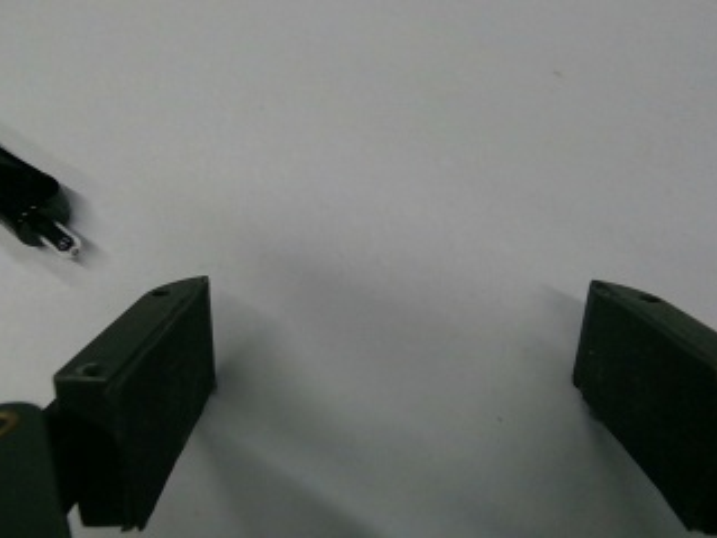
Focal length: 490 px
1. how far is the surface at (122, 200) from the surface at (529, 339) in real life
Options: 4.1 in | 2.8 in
4.1 in
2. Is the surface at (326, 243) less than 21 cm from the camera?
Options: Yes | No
Yes
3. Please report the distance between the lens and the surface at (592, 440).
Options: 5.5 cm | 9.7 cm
9.7 cm
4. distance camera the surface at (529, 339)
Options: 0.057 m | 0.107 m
0.107 m
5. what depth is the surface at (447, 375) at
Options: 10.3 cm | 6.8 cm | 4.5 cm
10.3 cm
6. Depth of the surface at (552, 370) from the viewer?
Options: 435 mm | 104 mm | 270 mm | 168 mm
104 mm
